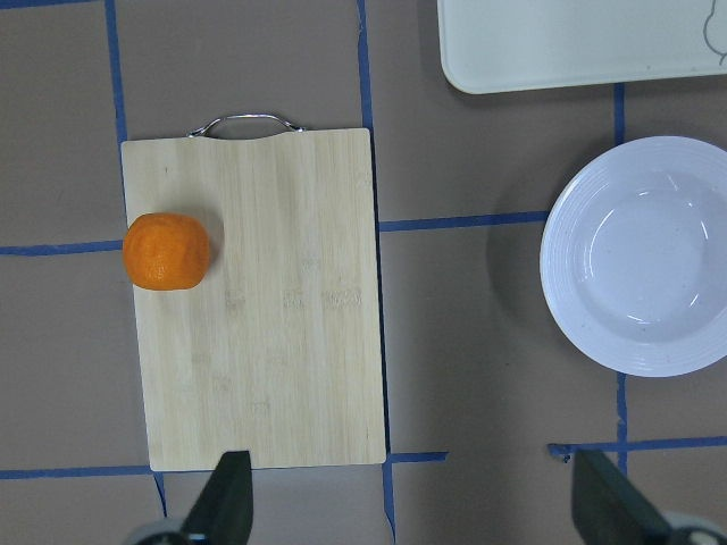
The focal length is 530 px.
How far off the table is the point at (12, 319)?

Approximately 0 millimeters

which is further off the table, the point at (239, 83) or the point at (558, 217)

The point at (558, 217)

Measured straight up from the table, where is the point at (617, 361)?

Approximately 29 millimeters

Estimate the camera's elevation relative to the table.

Approximately 523 millimeters

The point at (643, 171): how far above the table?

Approximately 25 millimeters

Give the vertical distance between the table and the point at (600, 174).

Approximately 30 millimeters

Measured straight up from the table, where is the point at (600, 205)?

Approximately 20 millimeters

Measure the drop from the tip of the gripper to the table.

Approximately 368 millimeters

